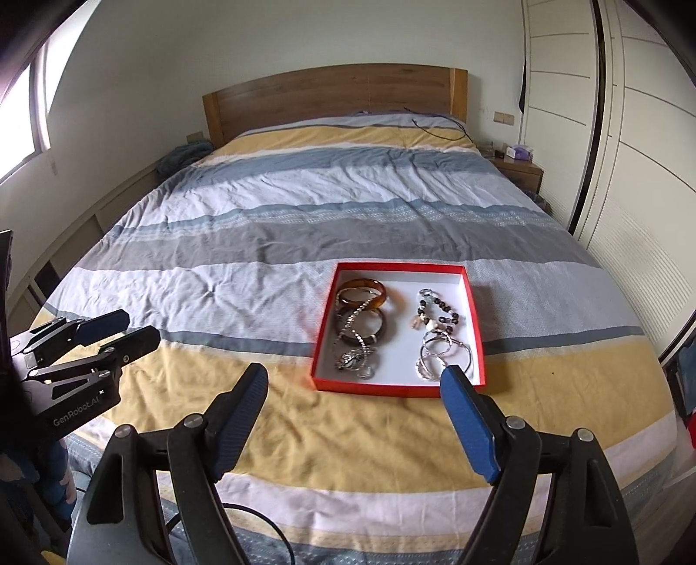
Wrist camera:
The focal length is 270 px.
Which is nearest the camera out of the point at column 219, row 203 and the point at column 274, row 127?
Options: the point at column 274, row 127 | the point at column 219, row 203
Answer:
the point at column 219, row 203
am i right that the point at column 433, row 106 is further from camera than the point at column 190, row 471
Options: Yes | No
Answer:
Yes
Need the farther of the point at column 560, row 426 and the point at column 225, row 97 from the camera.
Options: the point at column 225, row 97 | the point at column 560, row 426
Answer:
the point at column 225, row 97
